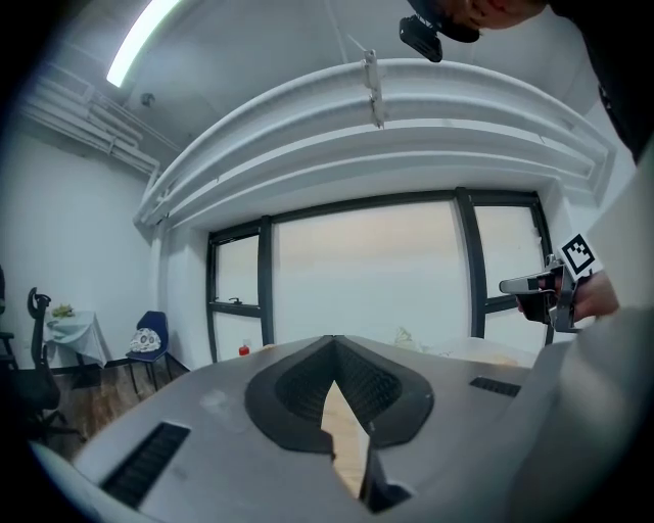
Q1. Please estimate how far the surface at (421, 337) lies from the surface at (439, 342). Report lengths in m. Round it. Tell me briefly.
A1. Roughly 0.15 meters in a straight line.

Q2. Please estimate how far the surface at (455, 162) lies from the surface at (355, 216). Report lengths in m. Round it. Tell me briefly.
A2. Roughly 0.78 meters in a straight line.

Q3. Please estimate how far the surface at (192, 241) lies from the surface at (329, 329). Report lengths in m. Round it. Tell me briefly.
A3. Roughly 1.71 meters in a straight line.

